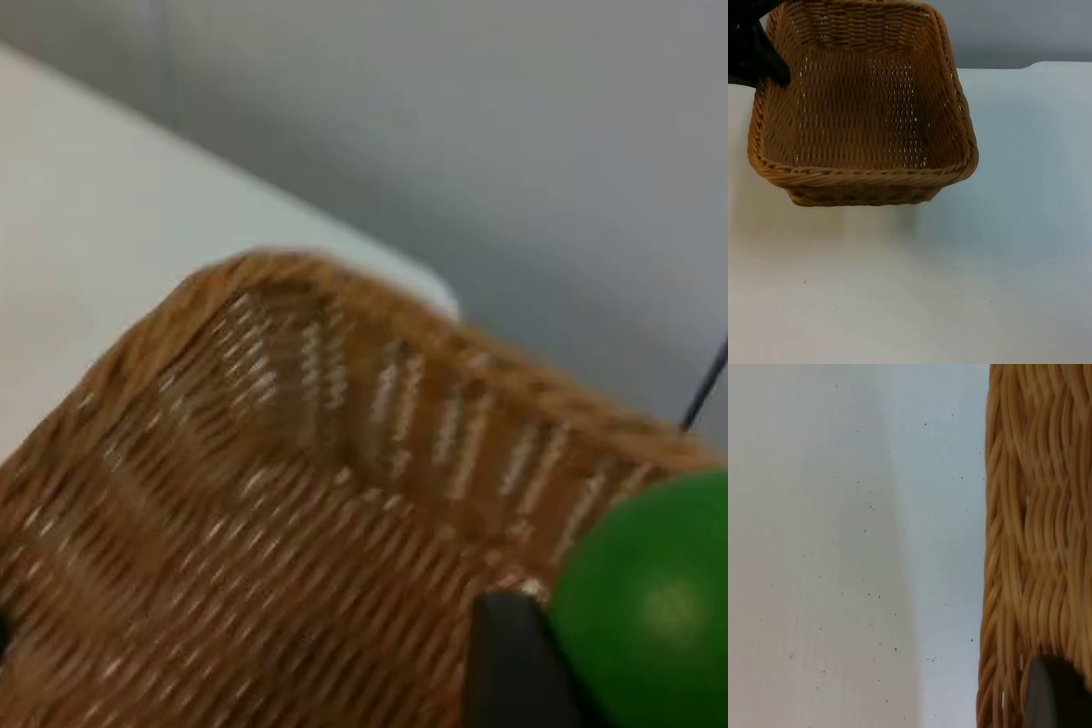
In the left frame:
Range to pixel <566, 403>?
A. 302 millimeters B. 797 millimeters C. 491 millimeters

A.

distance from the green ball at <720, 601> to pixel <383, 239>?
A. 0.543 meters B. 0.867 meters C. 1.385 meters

A.

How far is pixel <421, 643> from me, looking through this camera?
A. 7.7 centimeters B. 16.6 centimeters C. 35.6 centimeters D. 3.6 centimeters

C.

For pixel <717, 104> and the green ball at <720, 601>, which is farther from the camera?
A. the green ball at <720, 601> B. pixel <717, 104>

B.

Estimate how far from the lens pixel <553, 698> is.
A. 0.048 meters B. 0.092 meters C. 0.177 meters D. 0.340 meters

B.

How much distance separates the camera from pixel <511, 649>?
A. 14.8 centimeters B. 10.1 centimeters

B.

